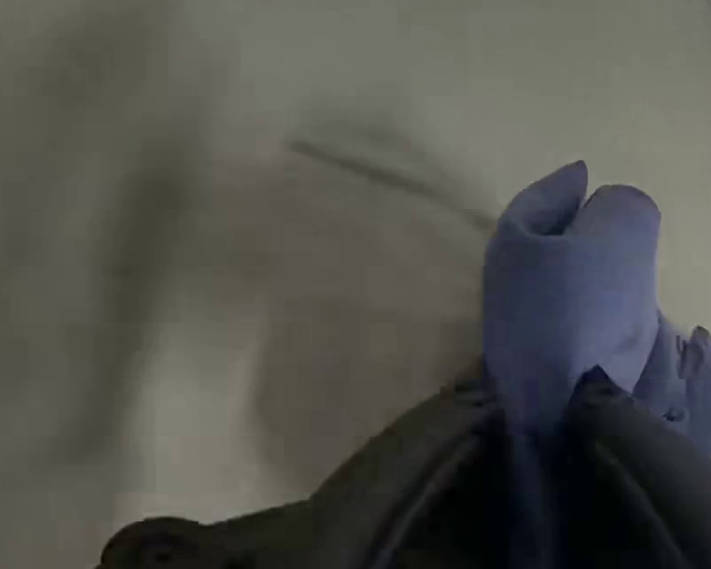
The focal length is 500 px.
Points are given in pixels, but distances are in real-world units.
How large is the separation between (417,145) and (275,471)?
0.157 meters

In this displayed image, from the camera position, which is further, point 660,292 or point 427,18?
point 660,292

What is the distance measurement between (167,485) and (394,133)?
17.4cm

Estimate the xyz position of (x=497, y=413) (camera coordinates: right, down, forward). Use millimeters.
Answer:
(26, 26, 94)

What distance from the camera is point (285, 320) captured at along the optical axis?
0.190 meters

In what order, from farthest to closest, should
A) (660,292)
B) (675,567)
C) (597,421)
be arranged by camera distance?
(660,292) > (597,421) > (675,567)

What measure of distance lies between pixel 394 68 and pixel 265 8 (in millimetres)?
72

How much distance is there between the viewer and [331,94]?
0.700 feet

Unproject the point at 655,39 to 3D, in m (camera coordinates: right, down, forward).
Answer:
(0.354, -0.294, 0.477)

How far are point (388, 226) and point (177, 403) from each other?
0.114 m

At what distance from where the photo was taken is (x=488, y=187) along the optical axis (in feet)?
0.847

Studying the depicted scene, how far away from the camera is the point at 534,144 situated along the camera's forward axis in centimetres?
28.9

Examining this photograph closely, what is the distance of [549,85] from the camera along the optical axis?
1.023ft

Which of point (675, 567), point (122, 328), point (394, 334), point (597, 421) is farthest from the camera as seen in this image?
point (394, 334)

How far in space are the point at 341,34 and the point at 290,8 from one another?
28 mm

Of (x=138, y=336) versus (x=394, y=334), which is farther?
(x=394, y=334)

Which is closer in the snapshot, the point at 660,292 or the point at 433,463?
the point at 433,463

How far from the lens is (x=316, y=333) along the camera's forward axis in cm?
19.6

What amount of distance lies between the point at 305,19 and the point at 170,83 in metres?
0.074

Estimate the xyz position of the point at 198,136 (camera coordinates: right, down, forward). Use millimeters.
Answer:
(-60, -50, 179)

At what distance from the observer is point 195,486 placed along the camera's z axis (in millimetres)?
162

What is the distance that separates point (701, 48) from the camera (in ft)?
2.049

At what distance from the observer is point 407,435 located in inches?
3.56
